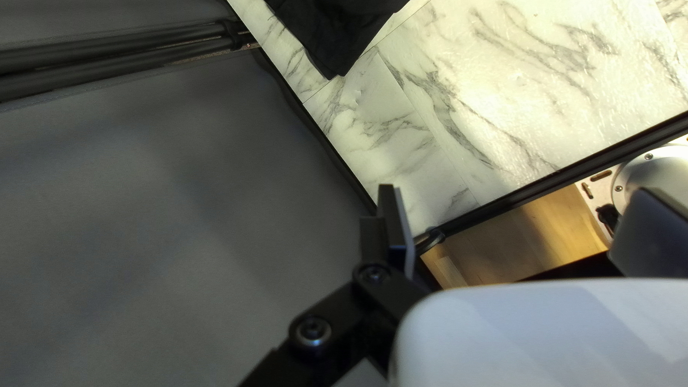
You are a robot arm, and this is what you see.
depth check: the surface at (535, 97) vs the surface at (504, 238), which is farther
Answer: surface at (504, 238)
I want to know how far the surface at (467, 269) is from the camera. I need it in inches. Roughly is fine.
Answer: 28
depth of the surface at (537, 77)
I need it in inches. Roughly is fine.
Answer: 21
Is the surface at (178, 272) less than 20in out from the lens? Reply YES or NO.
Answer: YES
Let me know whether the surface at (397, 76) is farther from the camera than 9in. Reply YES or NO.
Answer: YES
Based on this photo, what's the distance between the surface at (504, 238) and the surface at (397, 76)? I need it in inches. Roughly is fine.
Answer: 13
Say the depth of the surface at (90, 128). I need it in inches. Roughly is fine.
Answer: 16
